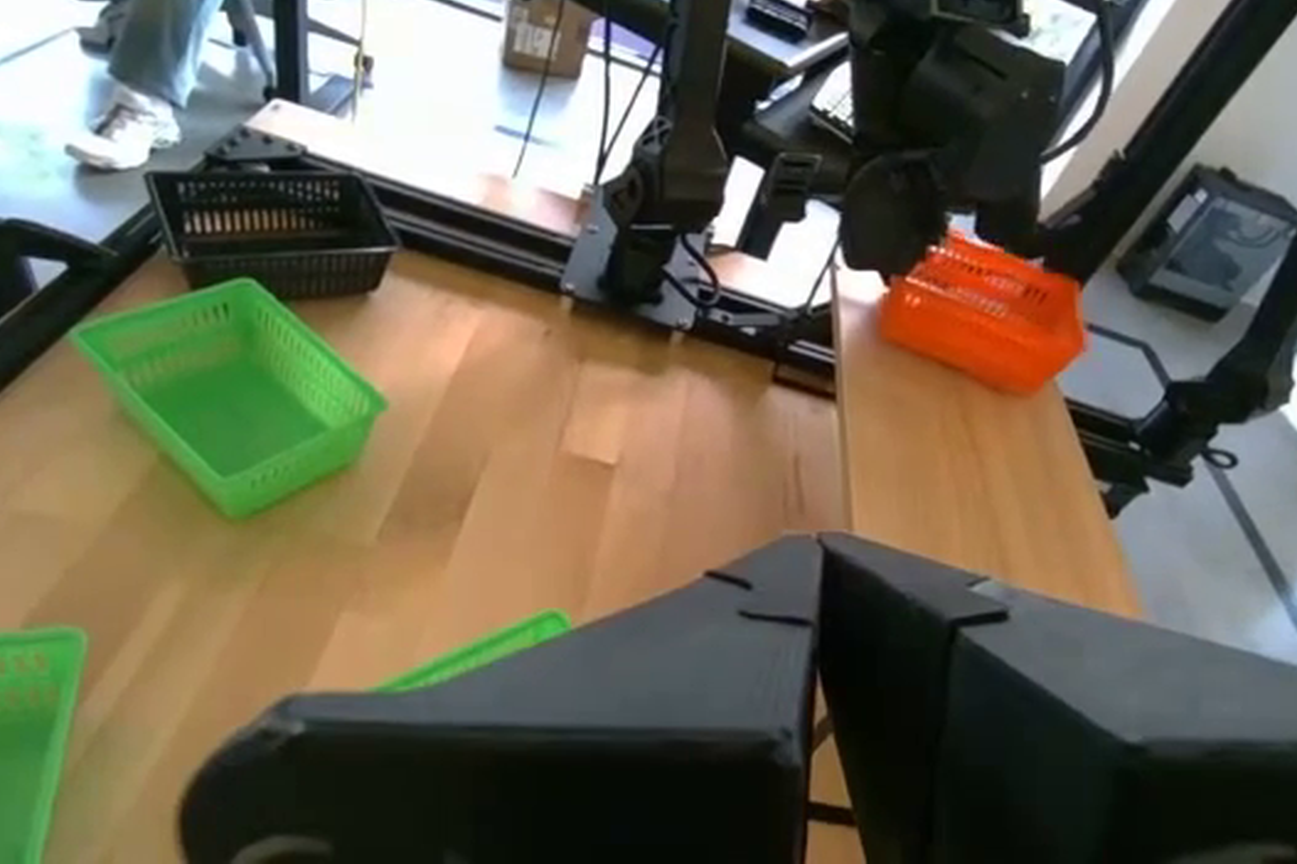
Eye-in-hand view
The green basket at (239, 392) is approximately 0.161 meters in width.
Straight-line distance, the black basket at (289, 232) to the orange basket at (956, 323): 0.563 meters.
